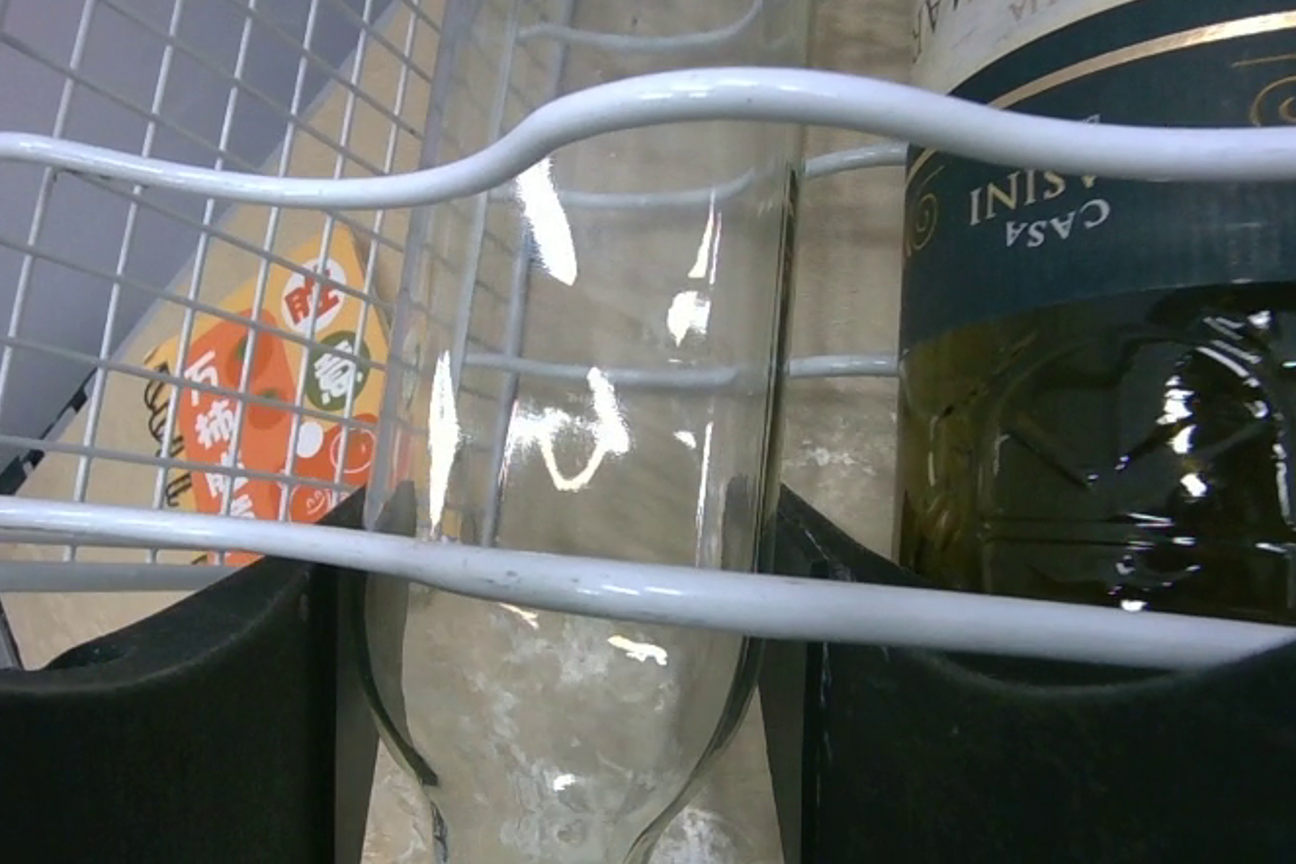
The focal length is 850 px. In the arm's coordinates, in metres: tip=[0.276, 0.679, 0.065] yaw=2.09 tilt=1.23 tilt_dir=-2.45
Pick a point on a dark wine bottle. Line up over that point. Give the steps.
Dark wine bottle: pixel (1150, 321)
Where the gripper would land: (573, 495)
Gap right in the picture ≈ 0.083 m
Gap up in the picture ≈ 0.004 m
Picture right, in the arm's axes = (cos(yaw), sin(yaw)) = (cos(2.09), sin(2.09)) = (-0.496, 0.868)
Picture up, in the arm's axes = (-sin(yaw), cos(yaw)) = (-0.868, -0.496)
Move = gap right · picture right + gap up · picture up = 0.083 · (-0.496, 0.868) + 0.004 · (-0.868, -0.496) = (-0.045, 0.070) m
Target = tip + move = (0.276, 0.679) + (-0.045, 0.070) = (0.231, 0.749) m
Distance to move = √((-0.045)² + 0.070²) = 0.083 m
Lined up to begin with (within 0.02 m)? 0.083 ≥ 0.02, so no
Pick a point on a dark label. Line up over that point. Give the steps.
Dark label: pixel (1259, 47)
Where the gripper would land: (573, 495)
Gap right in the picture ≈ 0.096 m
Gap up in the picture ≈ 0.029 m
Picture right, in the arm's axes = (cos(yaw), sin(yaw)) = (cos(2.09), sin(2.09)) = (-0.496, 0.868)
Picture up, in the arm's axes = (-sin(yaw), cos(yaw)) = (-0.868, -0.496)
Move = gap right · picture right + gap up · picture up = 0.096 · (-0.496, 0.868) + 0.029 · (-0.868, -0.496) = (-0.073, 0.069) m
Target = tip + move = (0.276, 0.679) + (-0.073, 0.069) = (0.203, 0.748) m
Distance to move = √((-0.073)² + 0.069²) = 0.100 m
Lined up to begin with (within 0.02 m)? 0.100 ≥ 0.02, so no
